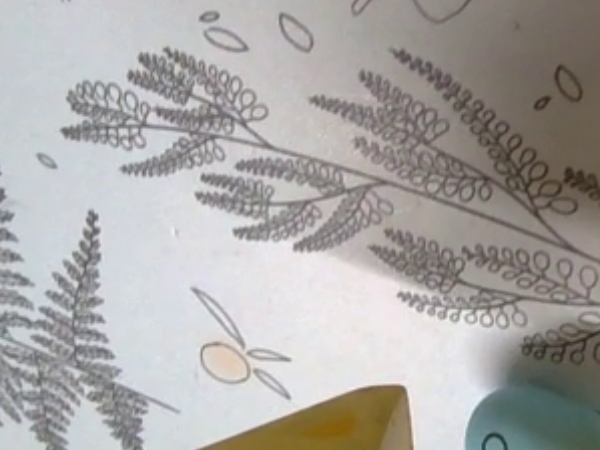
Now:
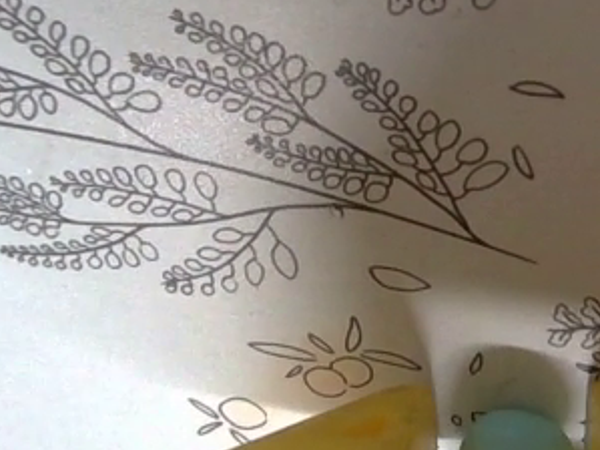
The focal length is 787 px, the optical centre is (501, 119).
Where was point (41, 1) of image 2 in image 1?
[510, 118]
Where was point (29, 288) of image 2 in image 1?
[407, 328]
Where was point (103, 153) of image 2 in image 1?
[513, 237]
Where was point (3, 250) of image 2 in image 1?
[399, 294]
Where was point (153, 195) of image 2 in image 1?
[541, 276]
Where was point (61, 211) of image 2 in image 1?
[460, 274]
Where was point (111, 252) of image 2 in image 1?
[488, 313]
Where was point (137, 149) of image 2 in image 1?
[543, 239]
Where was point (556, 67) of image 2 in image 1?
out of view
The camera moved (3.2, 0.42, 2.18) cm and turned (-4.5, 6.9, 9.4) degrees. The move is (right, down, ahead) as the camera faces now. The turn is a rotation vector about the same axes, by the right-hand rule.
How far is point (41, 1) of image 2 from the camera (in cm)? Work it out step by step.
In image 1: (510, 118)
Lens distortion: too large to triangulate
Estimated depth: about 7.2 cm
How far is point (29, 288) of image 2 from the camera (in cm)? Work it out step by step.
In image 1: (407, 328)
Lens distortion: too large to triangulate
Estimated depth: about 8.9 cm
